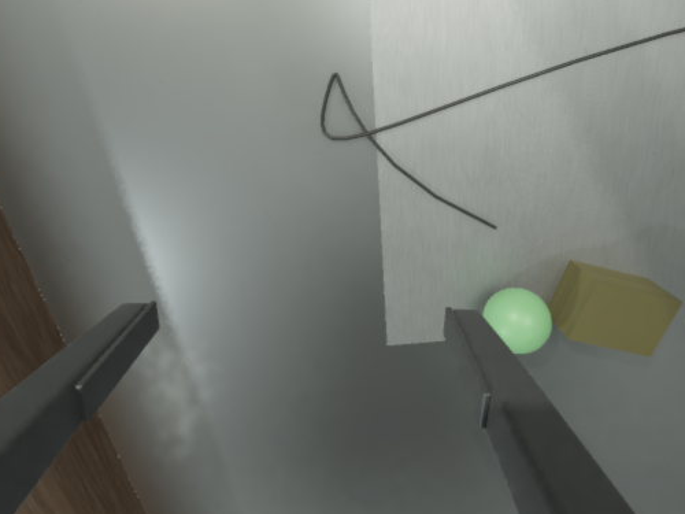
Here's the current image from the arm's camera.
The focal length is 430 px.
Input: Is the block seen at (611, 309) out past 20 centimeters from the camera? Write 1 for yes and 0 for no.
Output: 1
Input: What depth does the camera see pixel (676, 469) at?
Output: 50.8 centimeters.
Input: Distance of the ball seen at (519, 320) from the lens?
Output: 35.9 centimeters.
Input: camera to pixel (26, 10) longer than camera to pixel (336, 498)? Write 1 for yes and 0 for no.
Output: 0
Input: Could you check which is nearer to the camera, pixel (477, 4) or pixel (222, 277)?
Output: Pixel (477, 4).
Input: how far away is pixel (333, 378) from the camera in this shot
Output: 44.5 centimeters.
